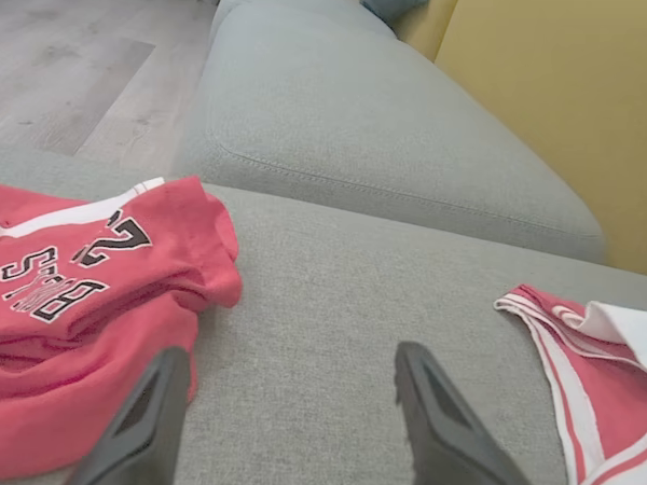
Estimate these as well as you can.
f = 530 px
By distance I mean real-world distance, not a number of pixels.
How far from the spot at (121,211) is the spot at (642,127)?
About 0.772 m apart.
Which one's further back, the spot at (274,322) or the spot at (642,127)?
That's the spot at (642,127).
Estimate depth: the spot at (197,264).
Estimated at 0.240 m.
Tell me how far it is between the spot at (361,321) and the spot at (274,322).
Approximately 0.051 m.
Does the camera see the spot at (361,321) from a shorter distance than the spot at (134,13)?
yes
Could you estimate how far the spot at (622,155) is from the camera?
I'd estimate 0.795 m.
